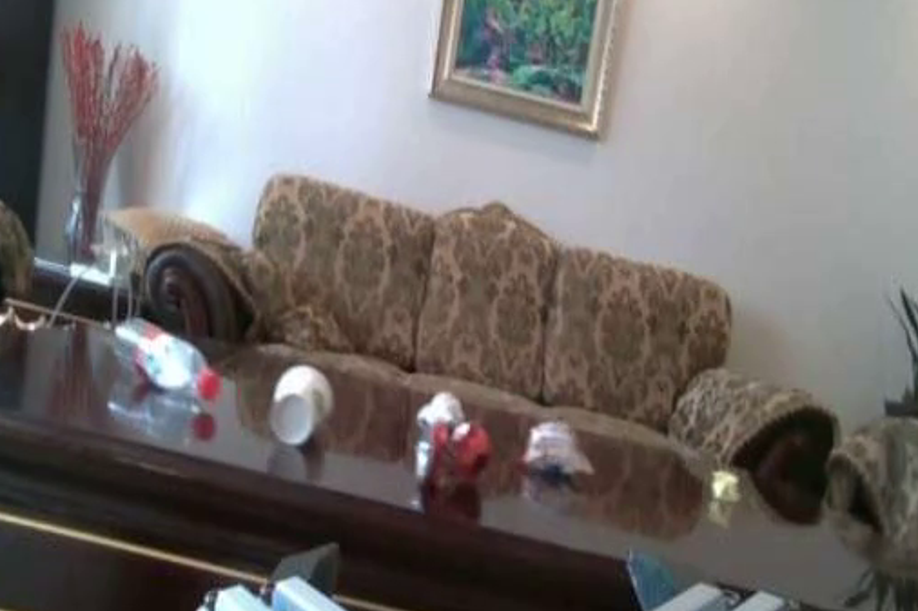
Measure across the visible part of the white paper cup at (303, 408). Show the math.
Actual span: about 7.9 cm
Opposite edges: (272, 392), (325, 419)
Apparent span = sqrt((325 - 272)^2 + (419 - 392)^2) = 59 px
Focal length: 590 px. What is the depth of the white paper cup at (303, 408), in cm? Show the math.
Distance = focal length * actual span / apparent span = 590 * 7.9 / 59 = 79.0 cm
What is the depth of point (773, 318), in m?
2.903
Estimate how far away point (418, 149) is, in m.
2.897
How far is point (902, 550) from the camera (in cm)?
112.8
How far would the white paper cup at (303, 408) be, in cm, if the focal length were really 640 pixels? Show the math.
Distance = focal length * actual span / apparent span = 640 * 7.9 / 59 = 85.7 cm
